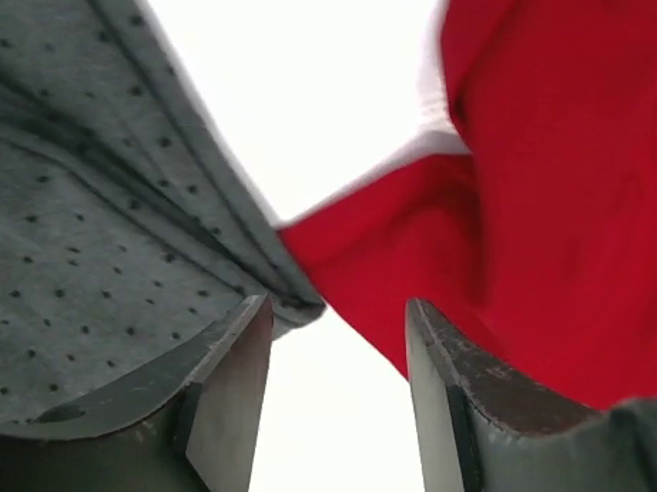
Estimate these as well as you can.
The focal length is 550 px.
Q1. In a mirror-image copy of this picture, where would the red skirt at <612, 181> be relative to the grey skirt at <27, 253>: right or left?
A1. left

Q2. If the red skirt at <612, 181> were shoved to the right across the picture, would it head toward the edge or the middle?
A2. the edge

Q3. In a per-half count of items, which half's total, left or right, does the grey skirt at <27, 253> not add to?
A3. right

